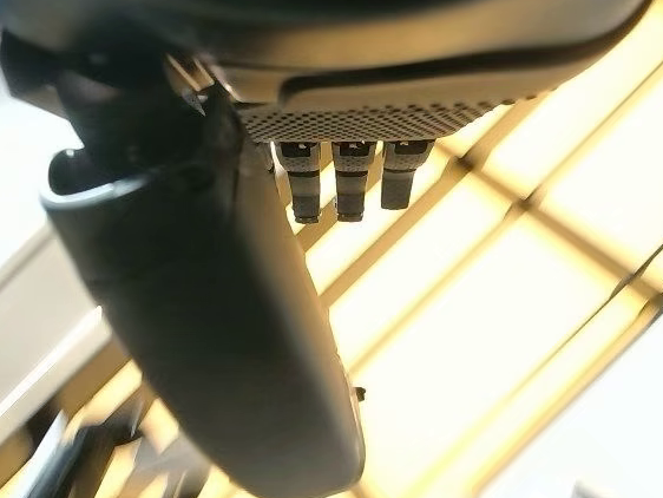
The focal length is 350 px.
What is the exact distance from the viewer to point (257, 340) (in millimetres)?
61

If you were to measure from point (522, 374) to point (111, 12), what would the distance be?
32.31 inches

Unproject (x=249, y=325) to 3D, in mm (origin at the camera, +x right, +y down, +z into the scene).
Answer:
(-14, 13, 59)

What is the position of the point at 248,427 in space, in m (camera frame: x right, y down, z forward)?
(-0.017, 0.036, 0.070)

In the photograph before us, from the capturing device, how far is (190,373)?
0.061 meters

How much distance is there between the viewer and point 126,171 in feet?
0.164

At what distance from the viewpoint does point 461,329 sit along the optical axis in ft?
2.534

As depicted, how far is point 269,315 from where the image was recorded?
0.197 feet

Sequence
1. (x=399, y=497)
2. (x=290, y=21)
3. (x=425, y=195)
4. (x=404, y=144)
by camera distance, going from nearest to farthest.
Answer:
(x=290, y=21)
(x=404, y=144)
(x=399, y=497)
(x=425, y=195)

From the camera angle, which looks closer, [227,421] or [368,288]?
[227,421]

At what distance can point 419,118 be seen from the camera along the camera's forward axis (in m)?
0.075

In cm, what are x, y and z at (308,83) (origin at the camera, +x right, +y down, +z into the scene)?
(-0.4, -2.6, 5.8)

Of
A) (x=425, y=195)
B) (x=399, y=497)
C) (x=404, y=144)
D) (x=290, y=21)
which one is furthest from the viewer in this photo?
(x=425, y=195)

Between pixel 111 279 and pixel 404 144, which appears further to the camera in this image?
pixel 404 144

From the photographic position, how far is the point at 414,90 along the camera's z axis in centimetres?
6.1

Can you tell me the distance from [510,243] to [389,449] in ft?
1.687

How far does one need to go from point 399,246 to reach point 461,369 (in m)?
0.317

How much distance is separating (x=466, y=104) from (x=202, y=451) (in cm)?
8.5

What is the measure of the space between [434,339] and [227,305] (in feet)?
2.580

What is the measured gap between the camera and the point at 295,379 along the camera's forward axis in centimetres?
6.8

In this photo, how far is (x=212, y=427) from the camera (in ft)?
0.223

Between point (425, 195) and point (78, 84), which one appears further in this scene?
point (425, 195)

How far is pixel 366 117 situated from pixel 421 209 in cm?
85.8
